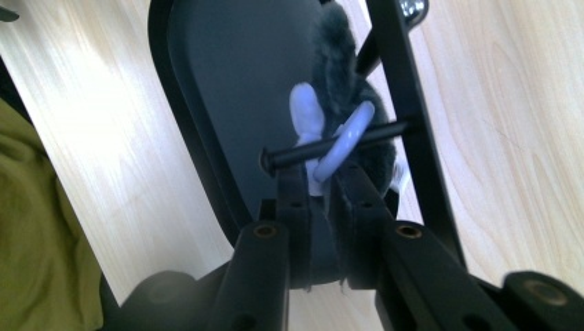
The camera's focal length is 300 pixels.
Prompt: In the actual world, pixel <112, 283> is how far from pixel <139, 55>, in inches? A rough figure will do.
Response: 9 in

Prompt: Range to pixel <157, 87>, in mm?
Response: 278 mm

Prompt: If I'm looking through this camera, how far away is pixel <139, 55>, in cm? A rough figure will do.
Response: 27 cm

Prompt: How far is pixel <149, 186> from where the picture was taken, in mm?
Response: 293 mm

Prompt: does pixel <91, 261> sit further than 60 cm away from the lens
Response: nope

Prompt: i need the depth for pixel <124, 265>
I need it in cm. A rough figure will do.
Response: 31 cm

